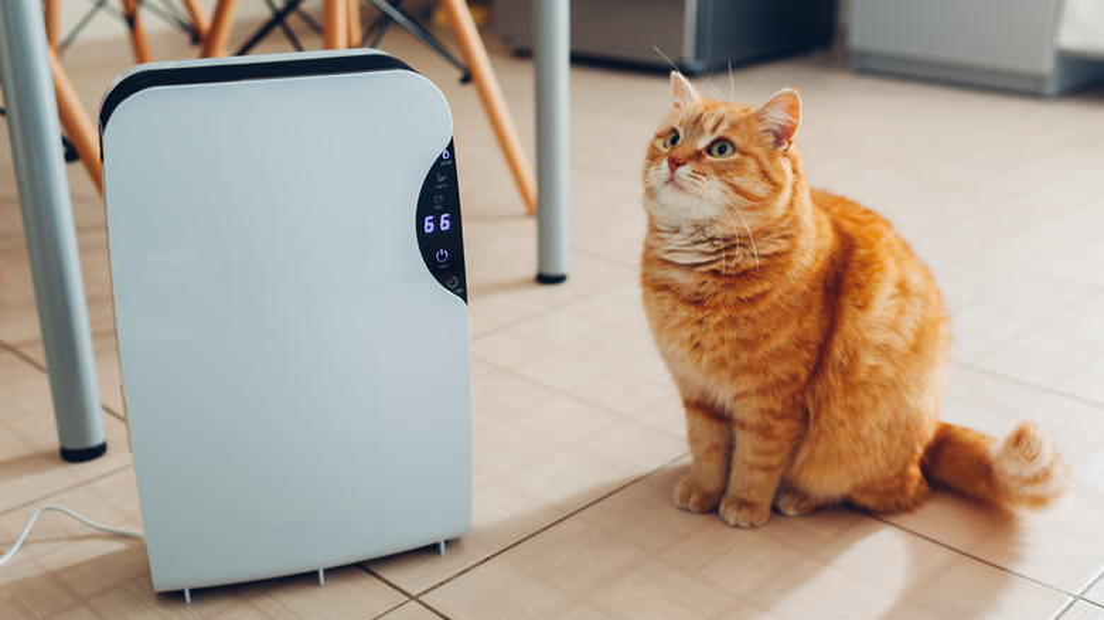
What's the camera's distance to the orange tabby cat seen at <803, 333>? Answer in a sentence. It's 141 centimetres away.
Could you estimate how far the air purifier seen at <286, 313> is from the camera? Tell me briefly. Close to 131 centimetres.
Tell me how far into the scene point <239, 254> sits, measured from the camera. Tell me briefly. Estimated at 128 centimetres.
How far does point <81, 392> lie from the point of view of this shot? Answer in a sentence. I'd say 157 centimetres.
